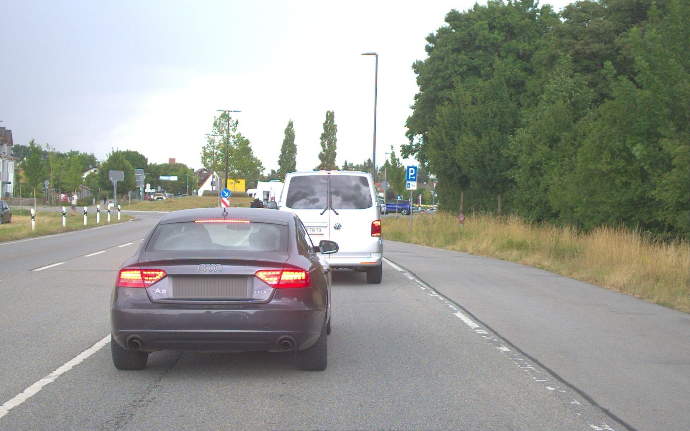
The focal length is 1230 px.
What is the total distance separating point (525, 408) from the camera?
8964mm

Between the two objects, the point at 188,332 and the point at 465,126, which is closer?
the point at 188,332

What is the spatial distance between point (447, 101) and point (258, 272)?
66.8m

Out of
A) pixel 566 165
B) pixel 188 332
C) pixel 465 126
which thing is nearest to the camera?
pixel 188 332

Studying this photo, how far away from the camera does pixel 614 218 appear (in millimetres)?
35215

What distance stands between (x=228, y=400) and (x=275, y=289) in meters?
0.96

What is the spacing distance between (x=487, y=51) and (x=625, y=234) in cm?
4530

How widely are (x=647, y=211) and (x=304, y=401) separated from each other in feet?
88.3

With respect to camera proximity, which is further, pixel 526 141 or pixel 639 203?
pixel 526 141

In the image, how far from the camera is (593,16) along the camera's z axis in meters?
55.4

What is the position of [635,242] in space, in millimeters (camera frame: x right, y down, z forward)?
(7129, 772, 29988)

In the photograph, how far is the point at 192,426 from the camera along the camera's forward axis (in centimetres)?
816

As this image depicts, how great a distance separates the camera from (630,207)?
34.7m

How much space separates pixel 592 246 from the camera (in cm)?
3137

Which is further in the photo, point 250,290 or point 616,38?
point 616,38

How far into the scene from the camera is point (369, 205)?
20.8m

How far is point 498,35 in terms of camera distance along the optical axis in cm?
7287

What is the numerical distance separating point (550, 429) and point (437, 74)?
67.6m

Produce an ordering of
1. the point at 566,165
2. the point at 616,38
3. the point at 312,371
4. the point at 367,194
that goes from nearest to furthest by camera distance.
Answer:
the point at 312,371
the point at 367,194
the point at 566,165
the point at 616,38

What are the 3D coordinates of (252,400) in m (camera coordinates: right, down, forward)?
(-0.67, 1.39, 9.10)

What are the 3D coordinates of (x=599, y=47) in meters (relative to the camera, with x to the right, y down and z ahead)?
(11.18, -7.07, 53.53)

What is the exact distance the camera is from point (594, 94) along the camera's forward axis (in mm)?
48832

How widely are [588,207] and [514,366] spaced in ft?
93.1
